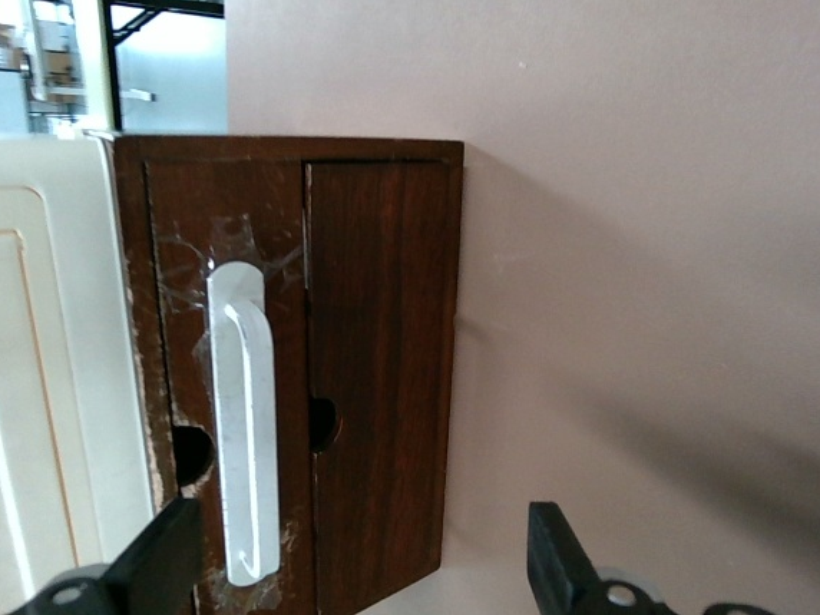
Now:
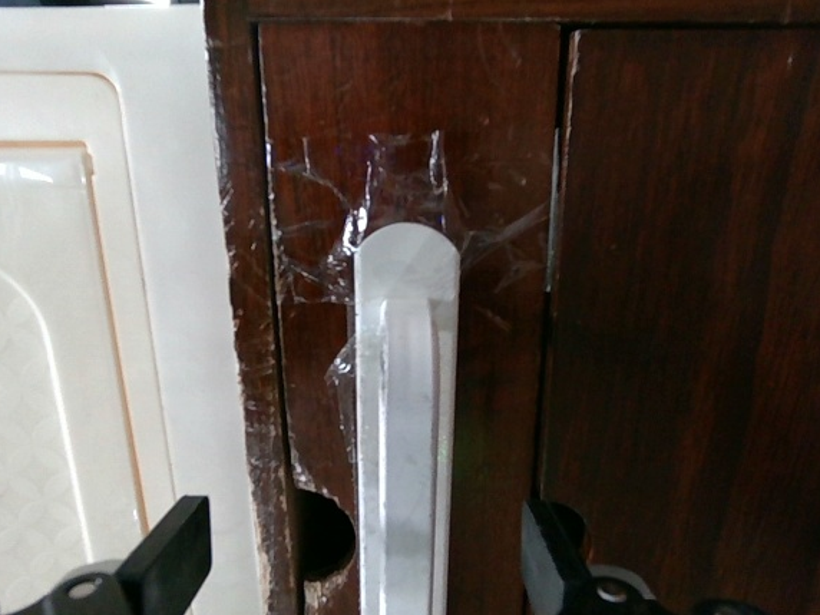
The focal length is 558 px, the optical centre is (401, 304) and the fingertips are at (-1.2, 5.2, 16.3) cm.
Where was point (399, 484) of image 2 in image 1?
[258, 393]
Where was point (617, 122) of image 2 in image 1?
[330, 205]
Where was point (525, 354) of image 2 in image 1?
[298, 323]
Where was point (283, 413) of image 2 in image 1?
[167, 380]
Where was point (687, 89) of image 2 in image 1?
[358, 189]
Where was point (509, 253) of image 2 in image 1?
[285, 271]
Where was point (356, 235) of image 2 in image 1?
[207, 271]
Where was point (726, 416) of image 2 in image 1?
[392, 336]
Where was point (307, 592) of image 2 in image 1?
[184, 493]
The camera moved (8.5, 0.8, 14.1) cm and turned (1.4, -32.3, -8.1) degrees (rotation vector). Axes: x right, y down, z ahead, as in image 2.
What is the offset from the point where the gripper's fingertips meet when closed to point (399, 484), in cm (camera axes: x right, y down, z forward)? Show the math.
In image 1: (258, 393)
Lens distortion: small
With the camera's turn undone = (258, 393) rotated by (-1.4, 32.3, 8.1) degrees = (568, 410)
Shift in x = 568 - 399 = 169 px
Pixels from centre = 568 - 401 = 167 px
Depth = (focal length * move right - pixels from centre * move ahead) / shift = (558 * 8.5 - 167 * 14.1) / 169 = (4743 - 2354.7) / 169 = 2388.3 / 169 = 14.1 cm
Right of the camera = (x - centre x) * depth / focal length = (399 - 401) * 14.1 / 558 = -0.1 cm
Down from the camera = (y - centre y) * depth / focal length = (484 - 304) * 14.1 / 558 = 4.5 cm
Offset = (right, down, depth) - fingertips = (-0.1, 4.5, 14.1) - (-1.2, 5.2, 16.3) = (1.1, -0.7, -2.2) cm
Between the fingers? maybe
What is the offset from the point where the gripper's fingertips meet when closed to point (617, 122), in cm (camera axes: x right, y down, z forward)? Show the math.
In image 1: (330, 205)
Lens distortion: small
With the camera's turn undone = (330, 205) rotated by (-1.4, 32.3, 8.1) degrees = (676, 224)
Shift in y = 224 - 122 = 102 px
Pixels from centre = 224 - 304 = -80 px
Depth = (focal length * move down - pixels from centre * move ahead) / shift = (558 * 0.8 - (-80) * 14.1) / 102 = (446.4 - (-1128)) / 102 = 1574.4 / 102 = 15.4 cm
Right of the camera = (x - centre x) * depth / focal length = (617 - 401) * 15.4 / 558 = 6.0 cm
Down from the camera = (y - centre y) * depth / focal length = (122 - 304) * 15.4 / 558 = -5.0 cm
Offset = (right, down, depth) - fingertips = (6.0, -5.0, 15.4) - (-1.2, 5.2, 16.3) = (7.2, -10.2, -0.9) cm
Between the fingers? no
